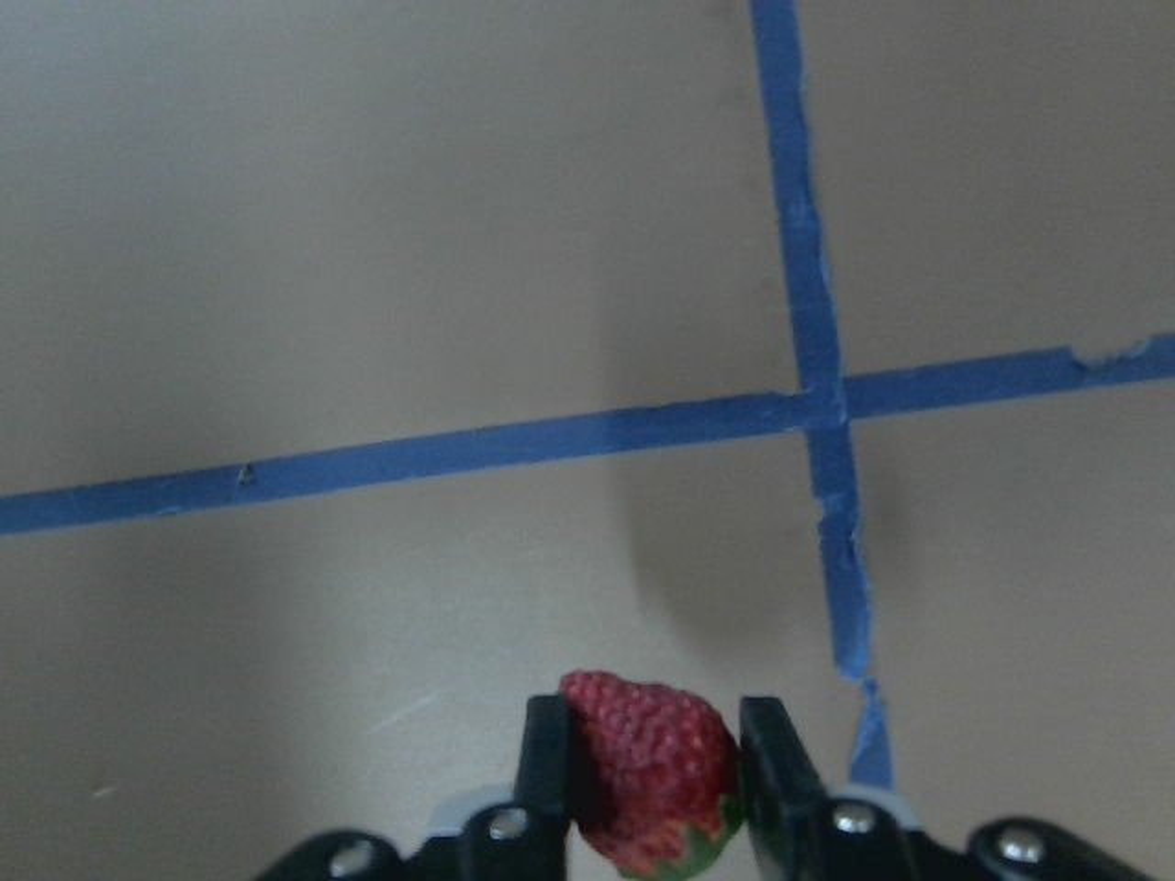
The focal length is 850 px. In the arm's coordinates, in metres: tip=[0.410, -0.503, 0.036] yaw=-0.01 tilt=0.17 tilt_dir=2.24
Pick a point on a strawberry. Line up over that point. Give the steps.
Strawberry: pixel (652, 771)
Where the gripper would land: (654, 749)
Offset right in the image ≈ 0.000 m
Offset up in the image ≈ 0.002 m
Image right, in the arm's axes = (cos(yaw), sin(yaw)) = (cos(-0.01), sin(-0.01)) = (1.000, -0.010)
Image up, in the arm's axes = (-sin(yaw), cos(yaw)) = (0.010, 1.000)
Move = offset right × image right + offset up × image up = 0.000 × (1.000, -0.010) + 0.002 × (0.010, 1.000) = (0.000, 0.002) m
New position = tip + move = (0.410, -0.503) + (0.000, 0.002) = (0.410, -0.501) m
Length of the move = √(0.000² + 0.002²) = 0.002 m
Lined up before moving (within 0.02 m)? 0.002 < 0.02, so yes
